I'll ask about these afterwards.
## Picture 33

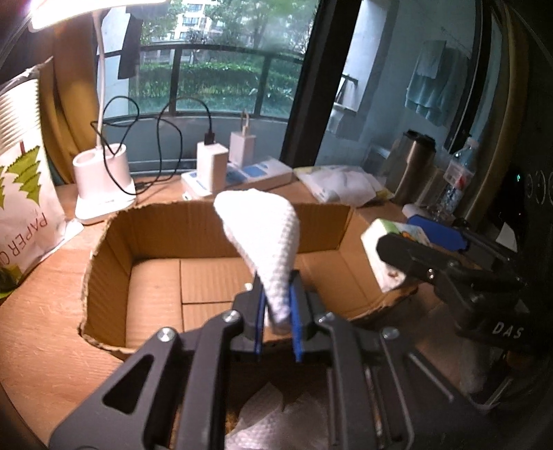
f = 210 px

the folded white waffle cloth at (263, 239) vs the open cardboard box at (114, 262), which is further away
the open cardboard box
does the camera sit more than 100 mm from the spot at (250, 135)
yes
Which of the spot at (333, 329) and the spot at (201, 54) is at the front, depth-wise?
the spot at (333, 329)
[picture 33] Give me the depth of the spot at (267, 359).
152 mm
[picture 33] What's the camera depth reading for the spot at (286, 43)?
343 mm
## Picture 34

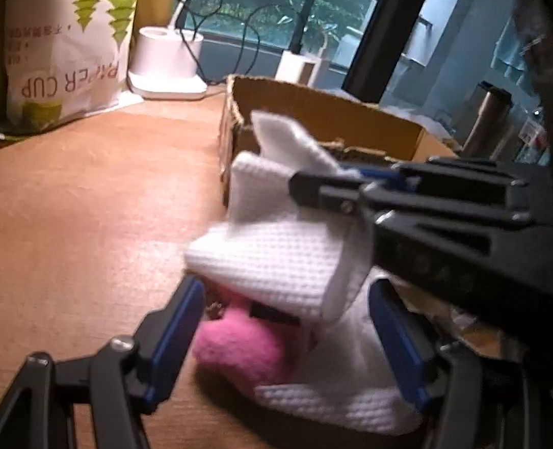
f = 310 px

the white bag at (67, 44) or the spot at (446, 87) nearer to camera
the white bag at (67, 44)
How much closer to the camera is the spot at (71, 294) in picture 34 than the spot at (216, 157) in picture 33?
106 mm
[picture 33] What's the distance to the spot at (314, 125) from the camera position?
445 mm
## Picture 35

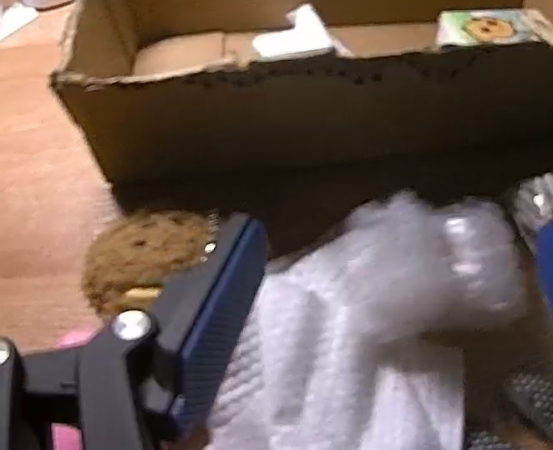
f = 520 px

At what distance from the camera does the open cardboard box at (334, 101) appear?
194 mm
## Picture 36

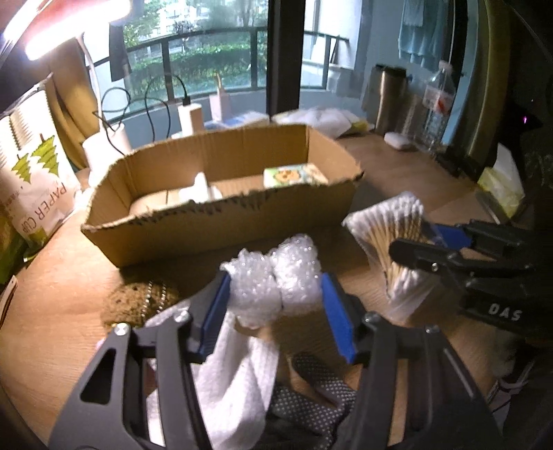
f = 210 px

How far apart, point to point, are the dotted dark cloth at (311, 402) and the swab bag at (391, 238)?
125 mm
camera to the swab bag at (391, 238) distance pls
135 mm
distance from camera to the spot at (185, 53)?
345 mm
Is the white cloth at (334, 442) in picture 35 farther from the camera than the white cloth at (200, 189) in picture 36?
no
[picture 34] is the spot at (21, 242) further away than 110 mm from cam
yes
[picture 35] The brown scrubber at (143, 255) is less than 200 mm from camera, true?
yes
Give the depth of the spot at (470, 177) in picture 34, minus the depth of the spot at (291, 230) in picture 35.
-101 mm
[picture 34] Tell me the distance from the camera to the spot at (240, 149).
209 mm
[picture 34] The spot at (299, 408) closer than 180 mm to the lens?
yes
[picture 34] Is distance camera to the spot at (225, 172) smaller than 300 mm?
yes
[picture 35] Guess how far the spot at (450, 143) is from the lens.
224 mm
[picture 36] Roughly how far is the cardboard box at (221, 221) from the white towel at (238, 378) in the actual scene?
116 mm
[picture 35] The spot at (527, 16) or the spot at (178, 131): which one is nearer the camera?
the spot at (178, 131)
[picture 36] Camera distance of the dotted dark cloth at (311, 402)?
100 mm
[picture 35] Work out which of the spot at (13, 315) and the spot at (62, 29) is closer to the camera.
the spot at (13, 315)
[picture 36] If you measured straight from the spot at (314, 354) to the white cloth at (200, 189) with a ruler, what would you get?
185 mm
